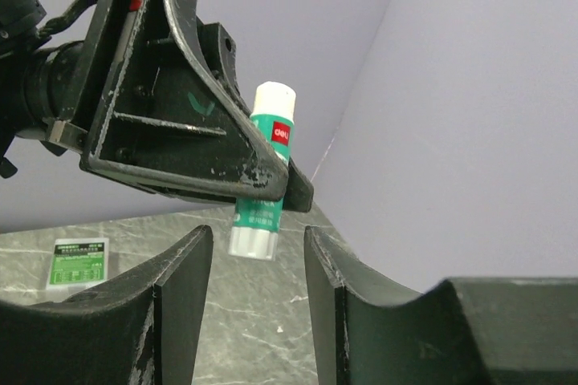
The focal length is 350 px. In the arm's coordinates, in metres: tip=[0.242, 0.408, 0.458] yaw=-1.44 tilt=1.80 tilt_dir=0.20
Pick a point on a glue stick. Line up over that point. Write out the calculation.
Glue stick: at (257, 212)
Spot straight below the gripper: (258, 234)
Error right in the image ≈ -0.004 m
Error up in the image ≈ -0.003 m
Image right, in the arm's axes = (cos(yaw), sin(yaw)) = (cos(-1.44), sin(-1.44)) = (0.130, -0.991)
Image up, in the arm's axes = (-sin(yaw), cos(yaw)) = (0.991, 0.130)
Move = error right × image right + error up × image up = -0.004 × (0.130, -0.991) + (-0.003) × (0.991, 0.130) = (-0.003, 0.004) m
New position = tip + move = (0.242, 0.408) + (-0.003, 0.004) = (0.239, 0.412) m
Length of the move = √((-0.003)² + 0.004²) = 0.005 m
Lined up to begin with (within 0.02 m)? 0.005 < 0.02, so yes
